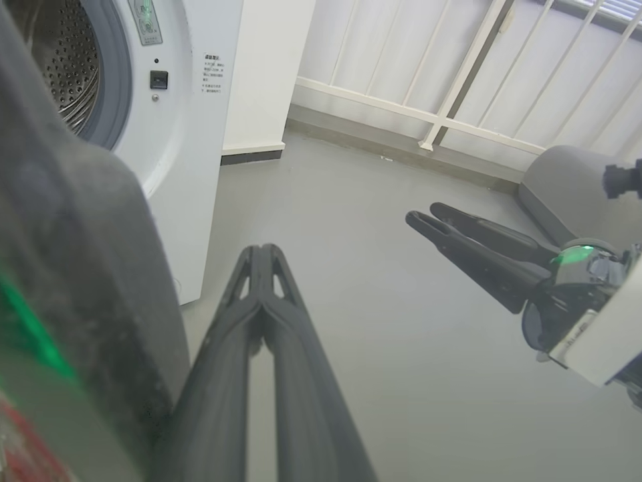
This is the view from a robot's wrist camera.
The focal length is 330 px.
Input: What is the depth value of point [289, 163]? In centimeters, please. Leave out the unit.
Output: 135.9
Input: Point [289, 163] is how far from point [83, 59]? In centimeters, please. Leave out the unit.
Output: 104.1
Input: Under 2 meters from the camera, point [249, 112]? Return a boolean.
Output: true
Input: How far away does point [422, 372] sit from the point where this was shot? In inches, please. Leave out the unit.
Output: 30.2
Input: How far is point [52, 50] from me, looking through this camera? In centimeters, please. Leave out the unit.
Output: 31.7
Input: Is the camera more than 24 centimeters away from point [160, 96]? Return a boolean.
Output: true
